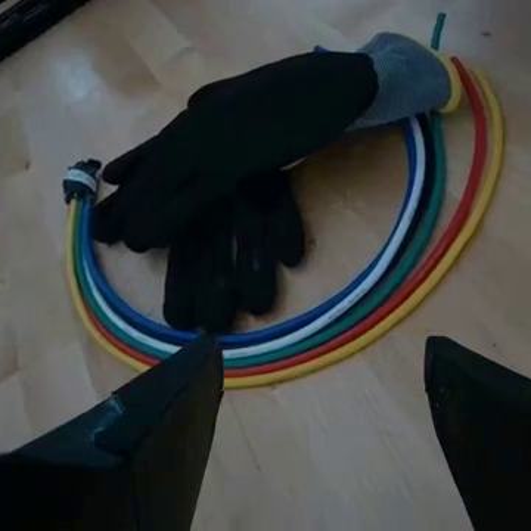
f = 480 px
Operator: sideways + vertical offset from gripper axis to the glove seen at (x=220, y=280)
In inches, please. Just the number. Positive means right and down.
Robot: -1.6, 1.6
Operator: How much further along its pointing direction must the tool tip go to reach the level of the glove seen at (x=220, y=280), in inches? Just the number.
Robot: 5.5
